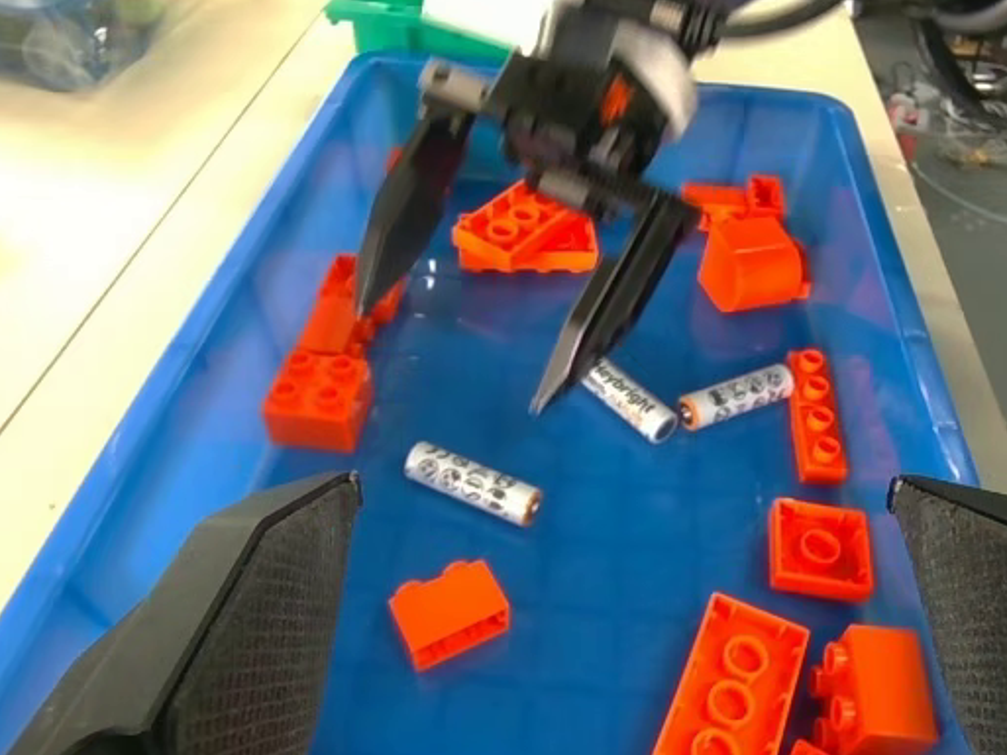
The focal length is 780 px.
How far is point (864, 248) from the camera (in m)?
0.282
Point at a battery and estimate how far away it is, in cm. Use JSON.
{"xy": [440, 467], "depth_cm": 25.1}
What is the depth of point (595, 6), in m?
0.227
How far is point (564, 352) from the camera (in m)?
0.249
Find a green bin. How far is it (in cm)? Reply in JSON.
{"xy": [383, 30], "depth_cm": 35.4}
